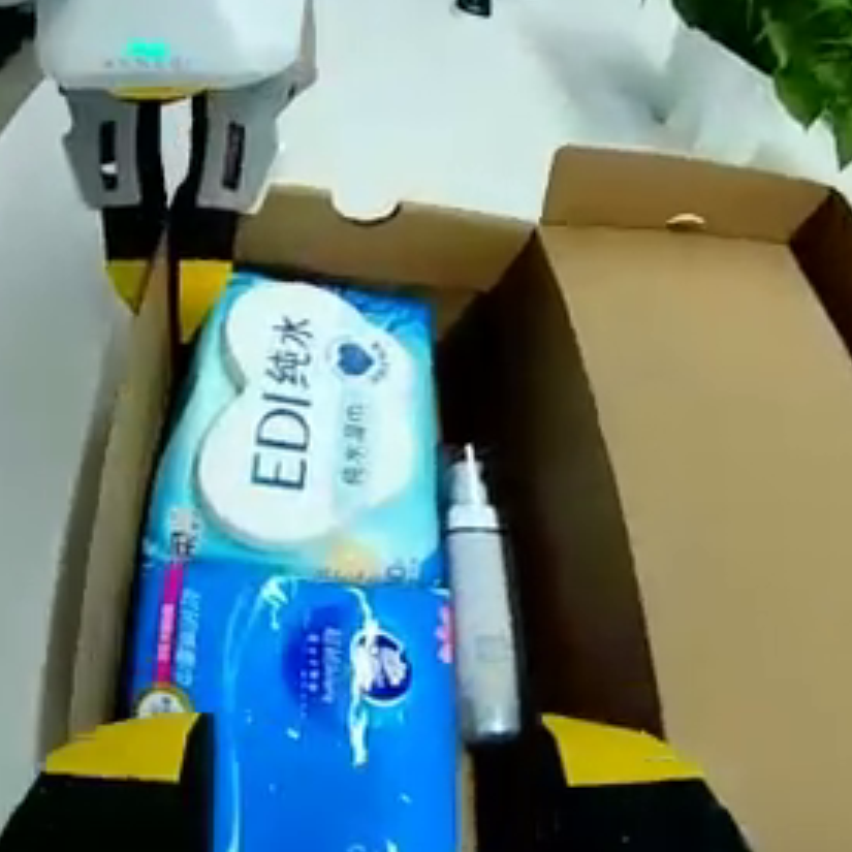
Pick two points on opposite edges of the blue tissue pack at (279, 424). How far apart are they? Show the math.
True size ≈ 9.3 cm
Endpoints: (180, 414), (436, 440)
Size in the image = √((436 - 180)² + (440 - 414)²) = 257 px
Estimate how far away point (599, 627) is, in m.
0.192
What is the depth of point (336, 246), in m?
0.274
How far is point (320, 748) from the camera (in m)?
0.167
